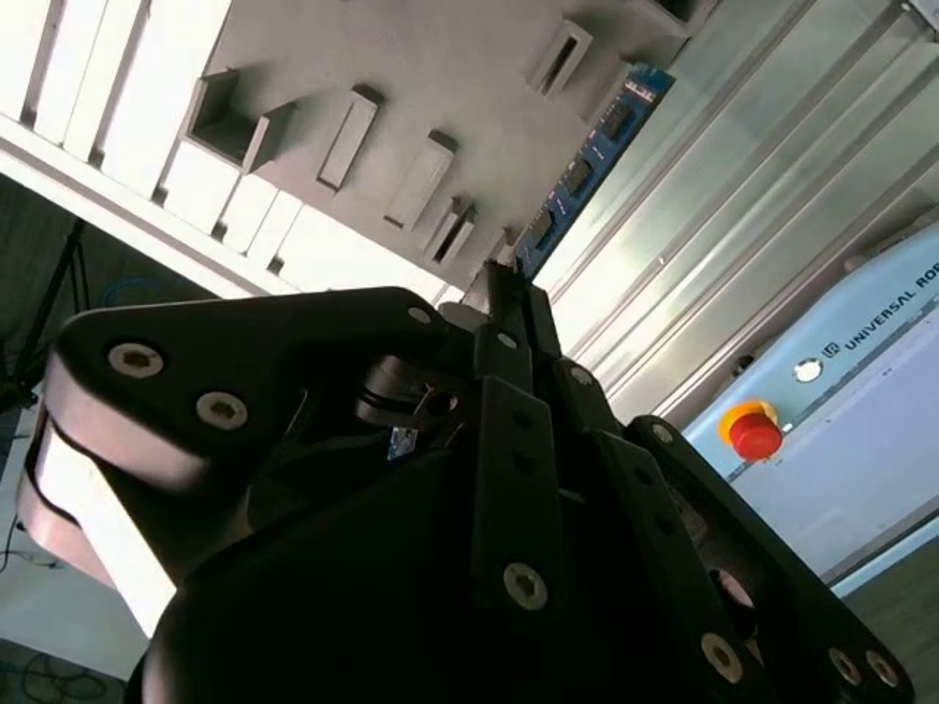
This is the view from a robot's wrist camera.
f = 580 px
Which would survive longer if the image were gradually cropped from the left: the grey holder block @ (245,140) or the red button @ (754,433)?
The red button.
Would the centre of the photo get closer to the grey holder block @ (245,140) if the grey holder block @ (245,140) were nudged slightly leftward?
No.
